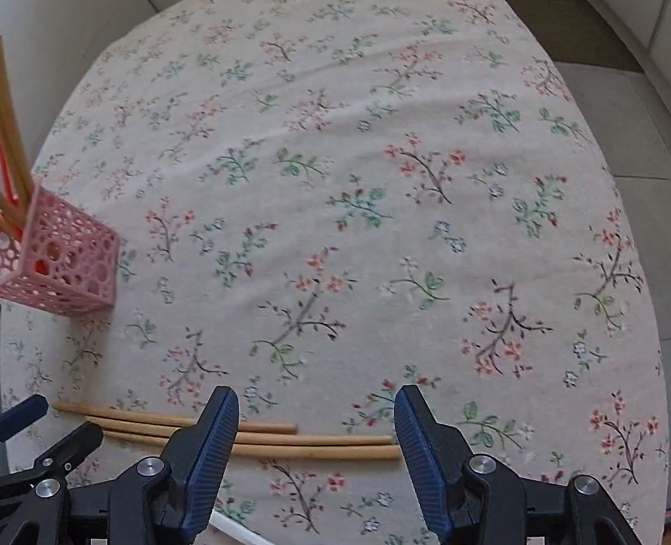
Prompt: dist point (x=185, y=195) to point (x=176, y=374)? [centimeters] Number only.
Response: 14.4

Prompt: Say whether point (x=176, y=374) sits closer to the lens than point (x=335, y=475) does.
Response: No

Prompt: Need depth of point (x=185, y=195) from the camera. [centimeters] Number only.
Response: 28.1

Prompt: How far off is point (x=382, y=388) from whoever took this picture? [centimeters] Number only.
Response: 20.1

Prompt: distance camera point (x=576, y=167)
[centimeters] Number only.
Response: 21.0

